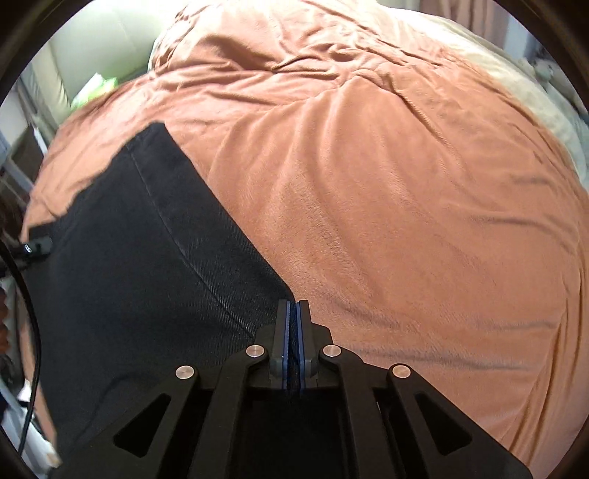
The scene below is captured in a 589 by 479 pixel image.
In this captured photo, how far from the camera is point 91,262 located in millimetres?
145

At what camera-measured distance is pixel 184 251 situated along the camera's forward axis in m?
0.14

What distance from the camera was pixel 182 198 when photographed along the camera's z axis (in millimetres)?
161

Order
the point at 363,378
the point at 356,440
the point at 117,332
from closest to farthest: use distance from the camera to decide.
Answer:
the point at 356,440, the point at 363,378, the point at 117,332

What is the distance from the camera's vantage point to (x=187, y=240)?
0.471 ft

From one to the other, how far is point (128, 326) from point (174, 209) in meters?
0.09

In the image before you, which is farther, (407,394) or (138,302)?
(138,302)

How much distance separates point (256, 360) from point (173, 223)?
0.12 meters

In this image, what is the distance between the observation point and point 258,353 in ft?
0.24

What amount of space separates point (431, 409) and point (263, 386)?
0.179 ft

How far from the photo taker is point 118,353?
0.12 metres

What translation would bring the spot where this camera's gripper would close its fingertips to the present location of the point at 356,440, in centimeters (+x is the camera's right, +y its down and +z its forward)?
(1.5, 1.1, -8.9)

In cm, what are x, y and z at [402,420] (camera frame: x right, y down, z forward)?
(3.2, 5.0, 4.7)

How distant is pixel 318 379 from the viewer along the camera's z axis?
0.216 feet

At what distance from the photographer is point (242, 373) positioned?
62 millimetres

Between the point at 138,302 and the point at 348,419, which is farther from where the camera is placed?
the point at 138,302

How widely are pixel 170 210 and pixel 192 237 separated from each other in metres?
0.04

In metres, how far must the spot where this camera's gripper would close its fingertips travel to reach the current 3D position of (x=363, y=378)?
0.07

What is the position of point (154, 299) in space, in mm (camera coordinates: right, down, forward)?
(-93, 37, 137)

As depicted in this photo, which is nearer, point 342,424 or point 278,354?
point 342,424

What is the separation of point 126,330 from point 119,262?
0.06m

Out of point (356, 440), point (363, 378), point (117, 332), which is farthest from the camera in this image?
point (117, 332)

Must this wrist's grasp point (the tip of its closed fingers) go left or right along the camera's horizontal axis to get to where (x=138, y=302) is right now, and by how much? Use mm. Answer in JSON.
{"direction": "left", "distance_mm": 109}

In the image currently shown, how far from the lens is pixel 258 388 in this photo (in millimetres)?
62

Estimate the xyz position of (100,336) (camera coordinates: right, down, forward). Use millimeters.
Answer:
(-148, 71, 125)

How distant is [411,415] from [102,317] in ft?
0.66
